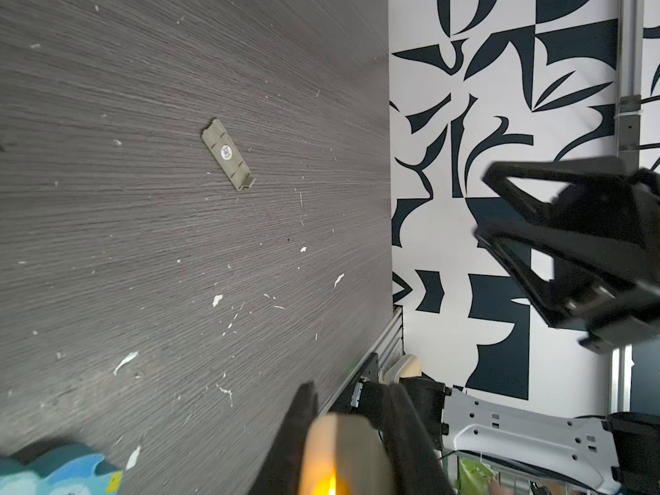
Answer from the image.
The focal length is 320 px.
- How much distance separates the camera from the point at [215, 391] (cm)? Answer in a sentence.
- The camera is 28.3 cm from the point at [215, 391].
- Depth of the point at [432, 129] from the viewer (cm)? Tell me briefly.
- About 71.3 cm.
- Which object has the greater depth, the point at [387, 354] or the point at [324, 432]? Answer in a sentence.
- I think the point at [387, 354].
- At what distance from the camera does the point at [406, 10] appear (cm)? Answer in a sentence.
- It's about 69.4 cm away.
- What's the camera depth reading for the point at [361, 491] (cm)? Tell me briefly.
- 6.6 cm.
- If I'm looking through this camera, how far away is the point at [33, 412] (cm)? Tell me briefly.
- Approximately 17.6 cm.
